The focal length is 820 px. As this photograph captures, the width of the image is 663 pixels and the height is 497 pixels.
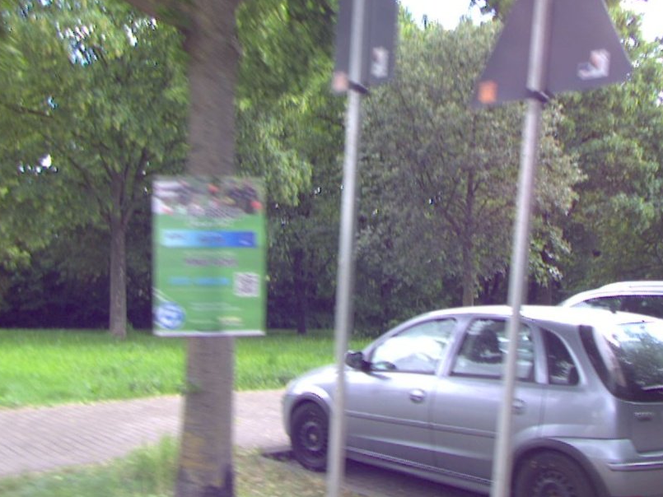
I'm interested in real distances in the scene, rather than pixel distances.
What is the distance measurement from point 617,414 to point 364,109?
2383mm

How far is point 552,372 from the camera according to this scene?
17.2ft

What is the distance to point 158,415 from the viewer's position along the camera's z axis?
8679 mm

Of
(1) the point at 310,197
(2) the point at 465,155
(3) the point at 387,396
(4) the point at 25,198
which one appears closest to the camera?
(3) the point at 387,396

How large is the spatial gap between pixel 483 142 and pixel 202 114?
14.9 m

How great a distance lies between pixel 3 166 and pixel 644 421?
67.9ft

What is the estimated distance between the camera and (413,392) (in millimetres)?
5982

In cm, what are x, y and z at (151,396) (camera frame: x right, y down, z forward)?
(-221, 175, 994)

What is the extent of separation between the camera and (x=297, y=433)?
7.02 m

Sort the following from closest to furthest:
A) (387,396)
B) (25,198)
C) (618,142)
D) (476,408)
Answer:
(476,408) < (387,396) < (25,198) < (618,142)

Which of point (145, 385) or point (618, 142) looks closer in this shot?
point (145, 385)

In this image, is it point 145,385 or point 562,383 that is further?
point 145,385

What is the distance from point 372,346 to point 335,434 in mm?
821

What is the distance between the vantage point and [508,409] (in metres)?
5.31

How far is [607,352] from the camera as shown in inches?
199

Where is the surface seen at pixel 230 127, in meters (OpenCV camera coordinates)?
(-0.56, -0.64, 4.54)

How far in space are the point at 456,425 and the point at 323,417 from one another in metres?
1.56

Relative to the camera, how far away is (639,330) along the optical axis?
5147 mm

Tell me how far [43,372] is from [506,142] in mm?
13062

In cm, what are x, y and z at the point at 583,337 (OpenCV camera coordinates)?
(158, 54, 511)

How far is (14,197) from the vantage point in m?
22.2

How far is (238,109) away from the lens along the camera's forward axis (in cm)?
460

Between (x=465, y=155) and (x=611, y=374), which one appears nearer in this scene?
(x=611, y=374)
